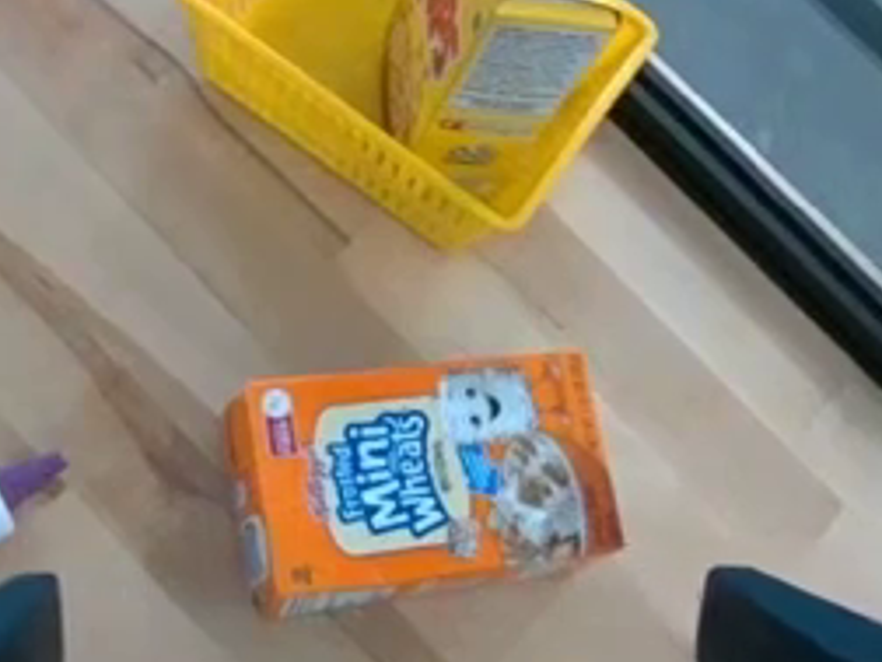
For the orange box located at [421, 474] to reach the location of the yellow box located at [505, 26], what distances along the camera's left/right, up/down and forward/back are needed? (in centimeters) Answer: 2.2 right; 13.6 up; 3.4 back
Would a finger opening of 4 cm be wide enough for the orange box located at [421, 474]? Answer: No.
